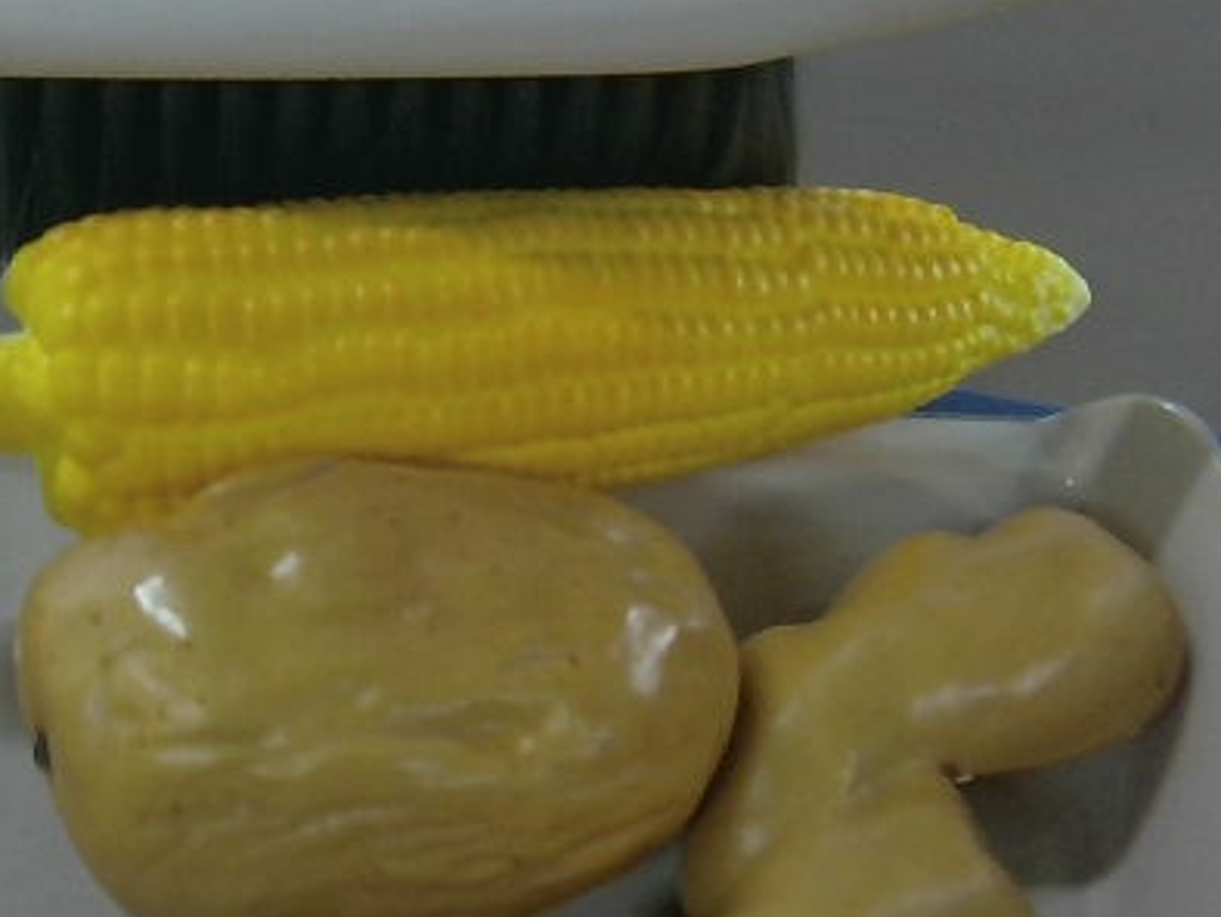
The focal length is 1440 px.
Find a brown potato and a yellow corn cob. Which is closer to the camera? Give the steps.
Brown potato: at (361, 707), depth ~ 16.2 cm
Yellow corn cob: at (587, 336), depth ~ 18.6 cm
Compare the depths: 16.2 < 18.6
Answer: brown potato
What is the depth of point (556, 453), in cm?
19.0
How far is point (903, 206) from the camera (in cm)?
21.3
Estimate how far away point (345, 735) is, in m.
0.161
